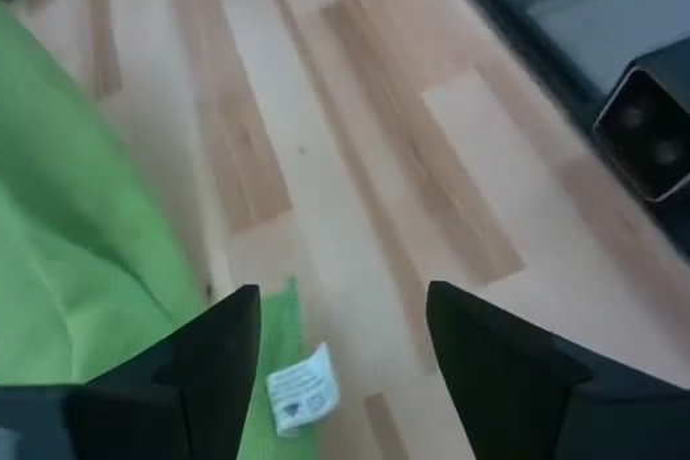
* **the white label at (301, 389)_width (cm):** 2.3
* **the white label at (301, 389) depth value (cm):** 13.7
